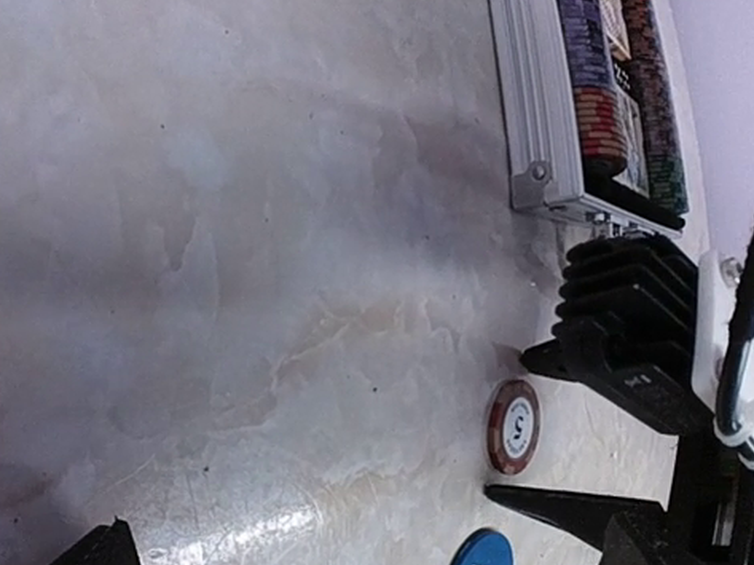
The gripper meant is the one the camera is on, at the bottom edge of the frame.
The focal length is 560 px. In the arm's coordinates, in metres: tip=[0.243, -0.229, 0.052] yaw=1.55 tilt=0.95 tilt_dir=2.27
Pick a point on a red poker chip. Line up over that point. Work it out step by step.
Red poker chip: pixel (512, 430)
Where the gripper would land: (226, 508)
Gap right in the picture ≈ 0.136 m
Gap up in the picture ≈ 0.002 m
Picture right, in the arm's axes = (cos(yaw), sin(yaw)) = (cos(1.55), sin(1.55)) = (0.021, 1.000)
Picture up, in the arm's axes = (-sin(yaw), cos(yaw)) = (-1.000, 0.021)
Move = gap right · picture right + gap up · picture up = 0.136 · (0.021, 1.000) + 0.002 · (-1.000, 0.021) = (0.001, 0.136) m
Target = tip + move = (0.243, -0.229) + (0.001, 0.136) = (0.244, -0.093) m
Distance to move = √(0.001² + 0.136²) = 0.136 m
Lined up before moving (within 0.02 m)? 0.136 ≥ 0.02, so no
